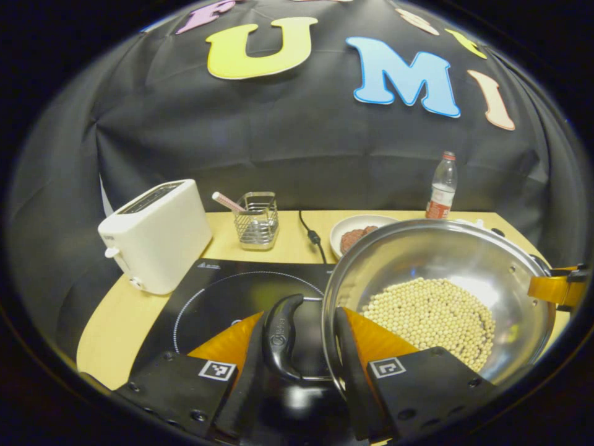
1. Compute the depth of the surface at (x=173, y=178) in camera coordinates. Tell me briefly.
The distance between the lens and the surface at (x=173, y=178) is 0.541 m.
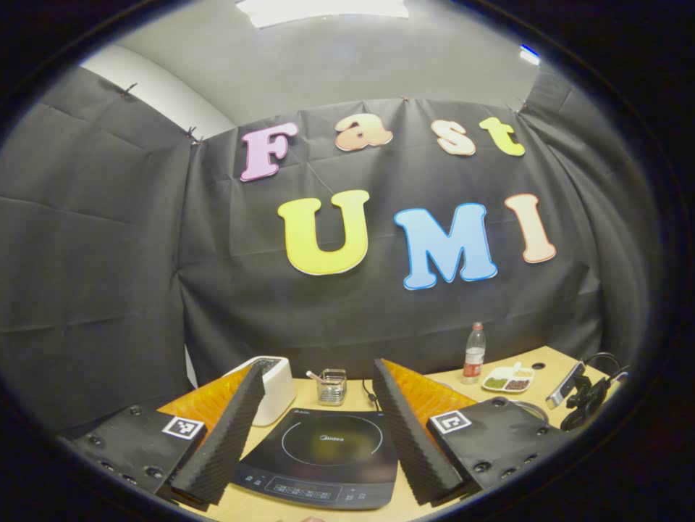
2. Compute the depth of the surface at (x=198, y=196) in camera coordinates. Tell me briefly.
The distance between the lens and the surface at (x=198, y=196) is 0.971 m.
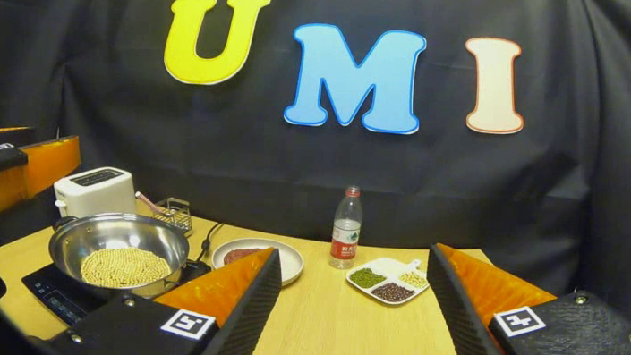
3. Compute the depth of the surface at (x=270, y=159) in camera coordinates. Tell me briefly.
The distance between the lens and the surface at (x=270, y=159) is 0.757 m.
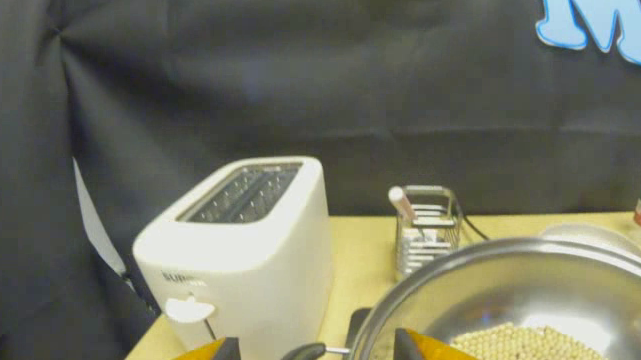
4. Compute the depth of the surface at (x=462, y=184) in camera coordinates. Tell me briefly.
The distance between the lens and the surface at (x=462, y=184) is 0.533 m.
